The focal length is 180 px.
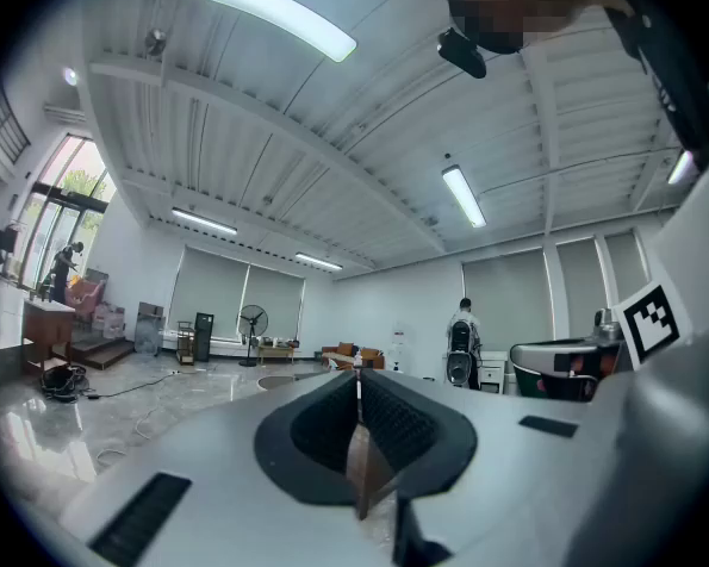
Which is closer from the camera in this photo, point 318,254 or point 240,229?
point 240,229

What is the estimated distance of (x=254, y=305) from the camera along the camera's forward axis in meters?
3.91

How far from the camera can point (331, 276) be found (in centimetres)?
603.4

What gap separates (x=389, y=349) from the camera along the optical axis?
3.64m

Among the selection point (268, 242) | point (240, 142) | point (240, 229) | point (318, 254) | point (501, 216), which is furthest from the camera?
point (318, 254)

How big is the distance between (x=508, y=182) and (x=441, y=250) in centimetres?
170.4

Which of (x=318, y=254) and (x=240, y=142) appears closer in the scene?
(x=240, y=142)

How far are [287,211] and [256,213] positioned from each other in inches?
23.87

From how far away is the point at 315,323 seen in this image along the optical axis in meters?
5.40

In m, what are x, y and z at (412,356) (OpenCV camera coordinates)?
(1.221, 1.546, 3.552)

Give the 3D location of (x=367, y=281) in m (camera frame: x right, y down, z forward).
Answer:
(0.361, -0.047, 4.927)

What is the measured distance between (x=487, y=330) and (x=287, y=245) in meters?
4.54

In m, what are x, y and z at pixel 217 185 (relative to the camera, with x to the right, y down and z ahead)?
(-1.976, -1.400, 2.009)

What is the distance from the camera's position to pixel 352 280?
5380mm

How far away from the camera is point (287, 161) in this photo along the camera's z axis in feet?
5.62

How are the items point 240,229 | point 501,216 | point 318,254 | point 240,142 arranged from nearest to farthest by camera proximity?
point 240,142 → point 501,216 → point 240,229 → point 318,254

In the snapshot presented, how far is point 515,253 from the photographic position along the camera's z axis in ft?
8.35

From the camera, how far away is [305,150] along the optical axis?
1381 millimetres

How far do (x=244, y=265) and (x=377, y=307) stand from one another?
12.092 ft

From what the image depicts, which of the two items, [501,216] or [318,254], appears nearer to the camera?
[501,216]

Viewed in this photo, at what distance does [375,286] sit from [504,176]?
3614 millimetres

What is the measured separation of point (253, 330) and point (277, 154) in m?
3.65

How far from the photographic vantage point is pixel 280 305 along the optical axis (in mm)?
4884
